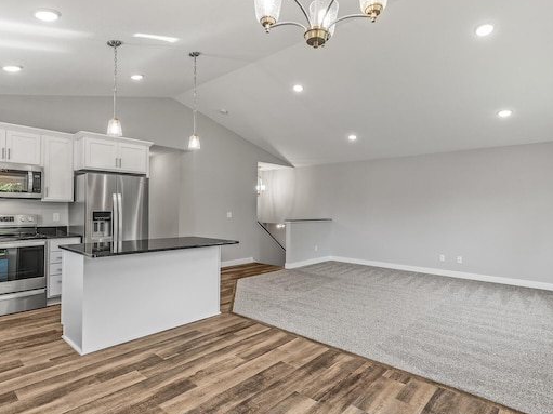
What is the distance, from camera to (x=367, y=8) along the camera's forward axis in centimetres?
180

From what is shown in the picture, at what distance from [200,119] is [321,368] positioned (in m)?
5.22

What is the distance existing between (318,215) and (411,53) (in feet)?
16.1

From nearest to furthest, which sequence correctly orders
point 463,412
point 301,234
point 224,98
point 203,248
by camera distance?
1. point 463,412
2. point 203,248
3. point 224,98
4. point 301,234

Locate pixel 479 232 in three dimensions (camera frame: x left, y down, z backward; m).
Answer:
(-3.54, 0.45, -5.98)

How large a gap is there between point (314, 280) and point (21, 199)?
4452mm

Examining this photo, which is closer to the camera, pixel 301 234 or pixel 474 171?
pixel 474 171

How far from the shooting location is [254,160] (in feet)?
25.1

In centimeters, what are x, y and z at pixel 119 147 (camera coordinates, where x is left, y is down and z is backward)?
(231, -88, -493)

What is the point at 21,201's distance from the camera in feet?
14.4

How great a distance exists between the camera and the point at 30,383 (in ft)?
7.87

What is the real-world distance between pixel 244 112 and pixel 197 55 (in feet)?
7.45

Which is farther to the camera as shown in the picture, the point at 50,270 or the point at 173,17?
the point at 50,270

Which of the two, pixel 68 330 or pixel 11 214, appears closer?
pixel 68 330

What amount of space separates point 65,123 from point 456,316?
5739 mm

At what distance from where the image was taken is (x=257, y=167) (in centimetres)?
772

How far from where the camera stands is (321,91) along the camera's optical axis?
5.05 meters

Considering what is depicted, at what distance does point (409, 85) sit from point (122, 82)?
387 centimetres

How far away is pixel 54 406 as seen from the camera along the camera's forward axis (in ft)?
6.97

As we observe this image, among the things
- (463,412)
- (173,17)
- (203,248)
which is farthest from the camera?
(203,248)

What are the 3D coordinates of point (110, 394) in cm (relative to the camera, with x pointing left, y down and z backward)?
(112, 127, -228)

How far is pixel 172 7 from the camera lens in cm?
268

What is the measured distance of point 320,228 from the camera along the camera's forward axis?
25.3ft
